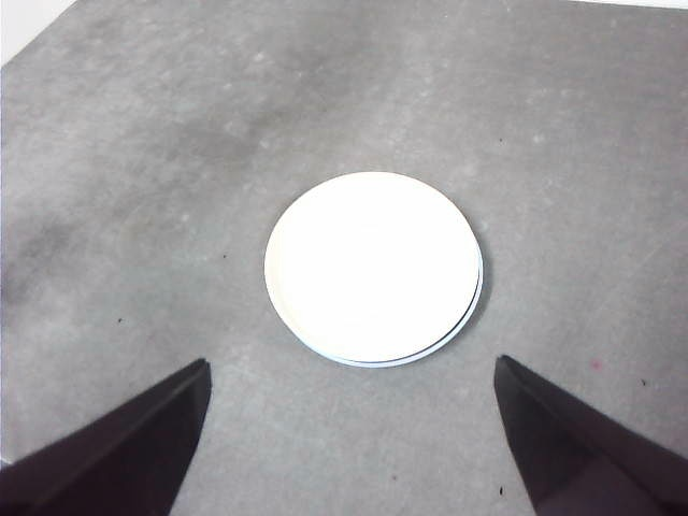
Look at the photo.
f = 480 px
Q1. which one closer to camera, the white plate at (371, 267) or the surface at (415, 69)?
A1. Weighing the white plate at (371, 267) against the surface at (415, 69) for camera distance, the nearer is the white plate at (371, 267).

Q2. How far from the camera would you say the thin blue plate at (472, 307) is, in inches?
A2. Measured from the camera, the thin blue plate at (472, 307) is 17.5 inches away.

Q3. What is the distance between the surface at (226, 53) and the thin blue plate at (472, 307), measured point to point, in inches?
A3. The distance from the surface at (226, 53) to the thin blue plate at (472, 307) is 20.9 inches.

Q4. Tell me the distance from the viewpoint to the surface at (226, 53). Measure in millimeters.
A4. The range from the camera to the surface at (226, 53) is 717 millimeters.

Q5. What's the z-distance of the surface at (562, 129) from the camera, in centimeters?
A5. The surface at (562, 129) sits 55.2 centimeters from the camera.

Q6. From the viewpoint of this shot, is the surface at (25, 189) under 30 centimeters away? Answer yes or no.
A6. no

